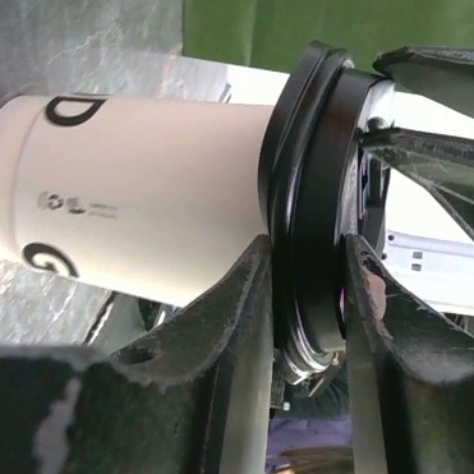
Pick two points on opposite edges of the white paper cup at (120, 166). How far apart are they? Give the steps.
Actual size: about 6.3 cm
Edges: (113, 289), (125, 97)
Size in the image = sqrt((125 - 113)^2 + (289 - 97)^2) = 192 px
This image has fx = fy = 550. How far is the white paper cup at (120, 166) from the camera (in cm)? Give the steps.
Depth = focal length * actual size / size in the image = 550 * 6.3 / 192 = 18.0 cm
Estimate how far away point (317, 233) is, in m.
0.130
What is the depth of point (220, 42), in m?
0.433
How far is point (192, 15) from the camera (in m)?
0.422
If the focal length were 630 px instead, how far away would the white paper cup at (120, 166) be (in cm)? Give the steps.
Depth = focal length * actual size / size in the image = 630 * 6.3 / 192 = 20.7 cm
